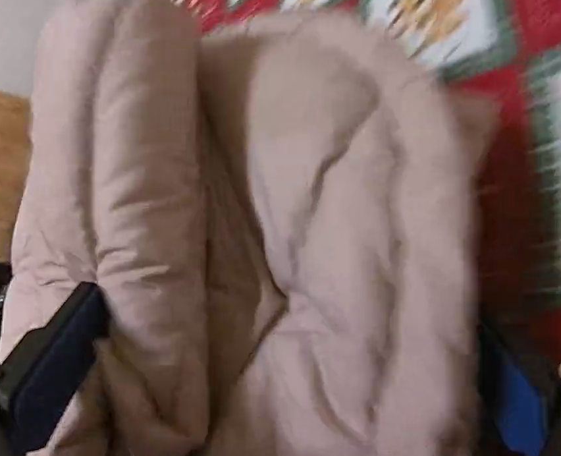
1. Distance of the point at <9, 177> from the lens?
57.5 in.
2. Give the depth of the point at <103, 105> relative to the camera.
4.2 in.
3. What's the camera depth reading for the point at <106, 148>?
4.2 in.
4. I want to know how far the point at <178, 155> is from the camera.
4.5 in.
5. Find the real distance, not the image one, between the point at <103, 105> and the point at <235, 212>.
2.0 in.
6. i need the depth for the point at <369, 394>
3.3 in.
